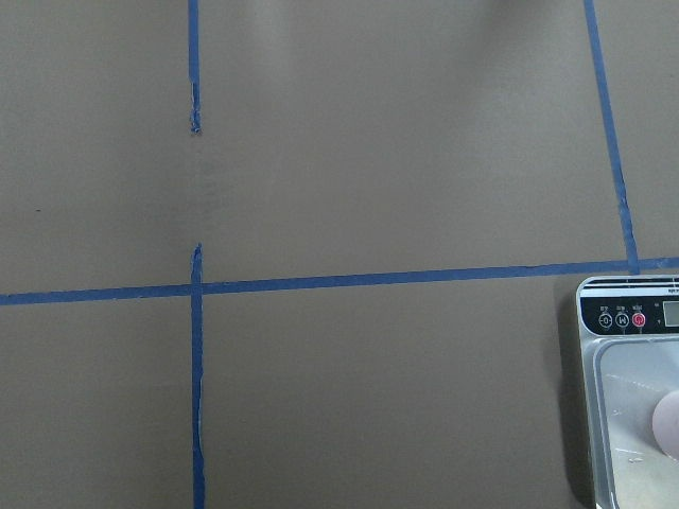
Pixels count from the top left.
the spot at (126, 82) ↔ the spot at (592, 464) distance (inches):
21.3
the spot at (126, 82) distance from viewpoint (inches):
18.7
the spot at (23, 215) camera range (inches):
17.8
